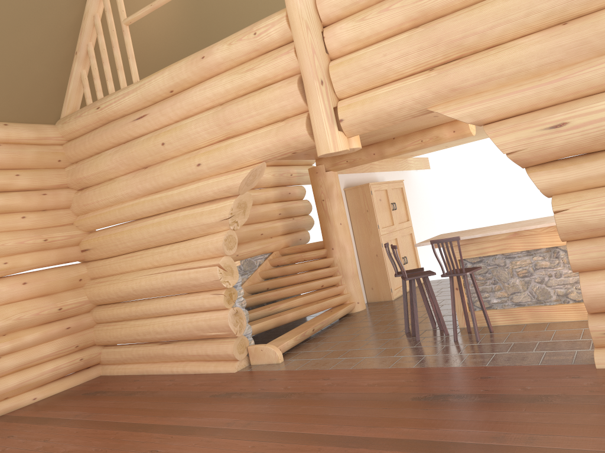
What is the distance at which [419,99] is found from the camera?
5.54 metres

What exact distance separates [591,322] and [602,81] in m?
2.21

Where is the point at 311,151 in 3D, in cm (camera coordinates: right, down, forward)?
(16, -128, 888)

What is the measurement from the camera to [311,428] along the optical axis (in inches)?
188

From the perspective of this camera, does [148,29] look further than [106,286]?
Yes

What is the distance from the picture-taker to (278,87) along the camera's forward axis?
6.47 metres

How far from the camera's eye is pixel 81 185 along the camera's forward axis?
8923 mm

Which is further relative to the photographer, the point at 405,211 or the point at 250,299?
the point at 405,211

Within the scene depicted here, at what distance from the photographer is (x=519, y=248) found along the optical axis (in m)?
6.74

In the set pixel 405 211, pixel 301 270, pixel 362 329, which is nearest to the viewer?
pixel 362 329

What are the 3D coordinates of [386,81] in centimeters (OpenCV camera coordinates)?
(93, -162, 584)

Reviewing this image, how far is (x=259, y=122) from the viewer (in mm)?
6780

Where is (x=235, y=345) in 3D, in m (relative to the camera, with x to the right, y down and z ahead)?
(-0.95, 1.68, 7.39)

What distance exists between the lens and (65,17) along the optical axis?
8.24 meters

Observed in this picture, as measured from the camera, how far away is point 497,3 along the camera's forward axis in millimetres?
5023

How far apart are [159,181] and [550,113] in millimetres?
5302

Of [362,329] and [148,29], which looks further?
[148,29]

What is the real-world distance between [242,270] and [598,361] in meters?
6.30

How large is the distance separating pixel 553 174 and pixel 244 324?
14.9 feet

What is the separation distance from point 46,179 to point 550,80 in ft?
24.9

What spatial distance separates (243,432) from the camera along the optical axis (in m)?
5.01

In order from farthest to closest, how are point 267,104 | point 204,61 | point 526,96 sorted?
1. point 204,61
2. point 267,104
3. point 526,96

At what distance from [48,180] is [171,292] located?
2.95 meters
